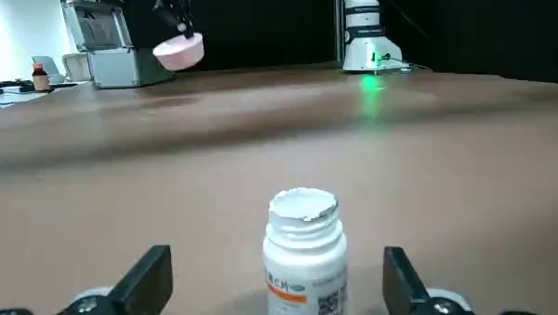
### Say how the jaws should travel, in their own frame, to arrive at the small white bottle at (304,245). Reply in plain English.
It needs 1.1 centimetres right, 1.4 centimetres up and 2.4 centimetres back.

